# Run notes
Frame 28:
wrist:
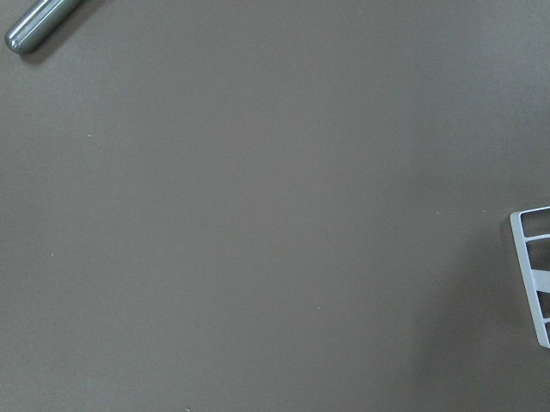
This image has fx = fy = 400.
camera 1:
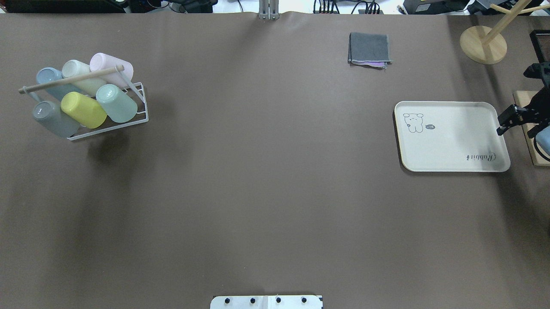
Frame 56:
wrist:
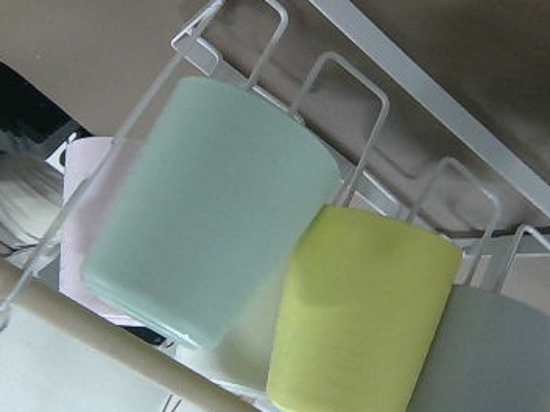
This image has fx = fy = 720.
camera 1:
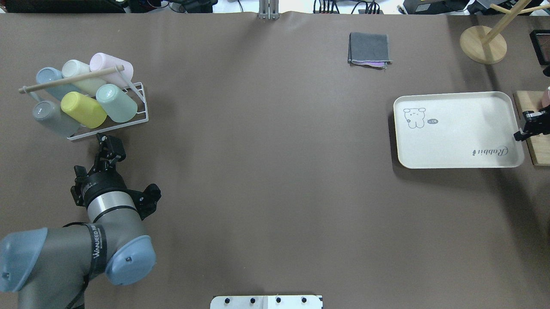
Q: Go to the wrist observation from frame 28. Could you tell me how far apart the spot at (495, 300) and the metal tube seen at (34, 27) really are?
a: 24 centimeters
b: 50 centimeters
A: b
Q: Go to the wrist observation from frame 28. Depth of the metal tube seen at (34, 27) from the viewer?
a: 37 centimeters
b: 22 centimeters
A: a
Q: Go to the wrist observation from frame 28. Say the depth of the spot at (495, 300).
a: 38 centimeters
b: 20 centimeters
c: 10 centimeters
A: a
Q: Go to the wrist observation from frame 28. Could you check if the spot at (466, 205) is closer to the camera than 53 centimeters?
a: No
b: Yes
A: b
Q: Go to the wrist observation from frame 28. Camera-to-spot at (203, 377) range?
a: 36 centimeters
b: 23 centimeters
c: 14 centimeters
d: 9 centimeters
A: a
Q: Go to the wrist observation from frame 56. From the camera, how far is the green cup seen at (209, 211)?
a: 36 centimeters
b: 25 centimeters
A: b
